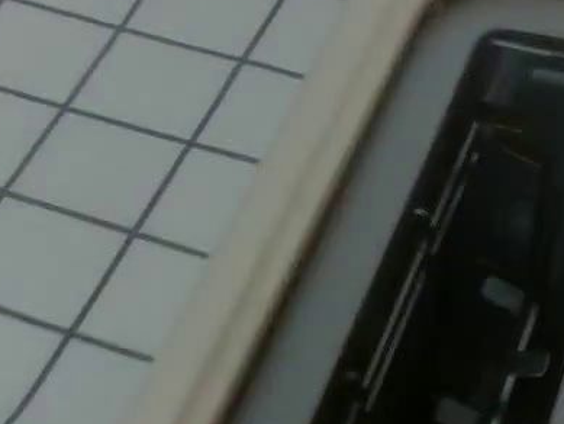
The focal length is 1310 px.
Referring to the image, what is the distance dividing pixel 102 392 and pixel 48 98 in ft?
0.423

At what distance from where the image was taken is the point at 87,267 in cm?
41.4

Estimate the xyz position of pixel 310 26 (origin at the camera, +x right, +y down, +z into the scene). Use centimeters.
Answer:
(1.0, -6.5, 47.4)

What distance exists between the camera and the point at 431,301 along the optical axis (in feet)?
0.714

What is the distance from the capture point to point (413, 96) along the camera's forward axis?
0.755ft

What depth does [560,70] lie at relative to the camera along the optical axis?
233 millimetres

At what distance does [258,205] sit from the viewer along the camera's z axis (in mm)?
214

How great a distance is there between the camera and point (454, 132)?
22.8 centimetres

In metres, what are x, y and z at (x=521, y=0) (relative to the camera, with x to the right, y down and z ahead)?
(0.043, -0.038, 0.242)

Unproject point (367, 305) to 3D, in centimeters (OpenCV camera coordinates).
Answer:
(1.3, 1.5, 20.4)

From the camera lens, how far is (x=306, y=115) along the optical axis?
0.226 meters

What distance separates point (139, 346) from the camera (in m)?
0.391

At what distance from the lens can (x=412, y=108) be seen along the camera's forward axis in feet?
0.750
